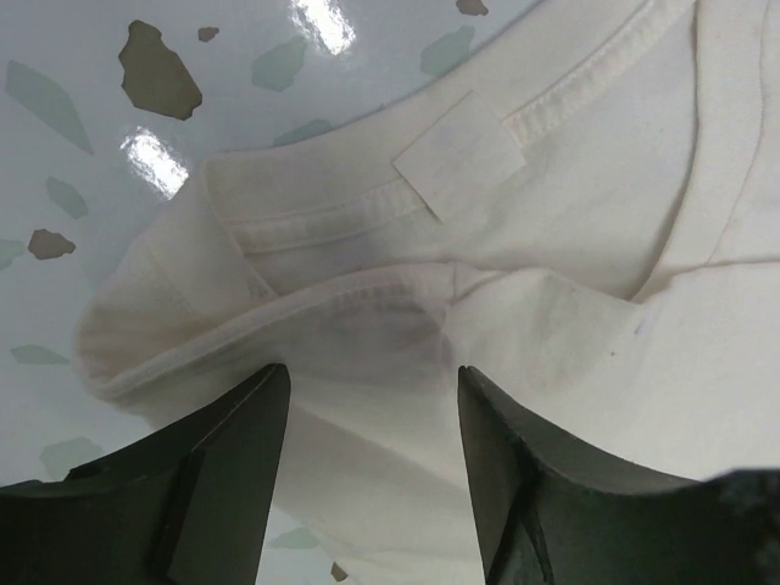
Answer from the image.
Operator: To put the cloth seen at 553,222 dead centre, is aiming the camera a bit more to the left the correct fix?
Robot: No
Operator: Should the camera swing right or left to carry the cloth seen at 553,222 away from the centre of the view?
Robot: Left
